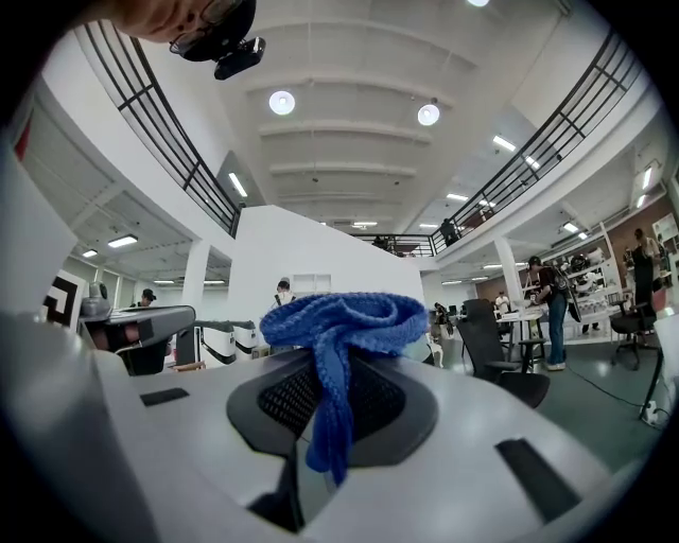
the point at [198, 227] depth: 2.06 m
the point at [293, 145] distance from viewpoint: 3.87 m
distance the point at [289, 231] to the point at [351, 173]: 3.27 m
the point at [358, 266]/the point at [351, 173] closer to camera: the point at [358, 266]
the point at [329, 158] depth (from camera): 4.37 m
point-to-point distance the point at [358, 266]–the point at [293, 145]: 4.00 m
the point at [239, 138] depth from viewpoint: 2.87 m
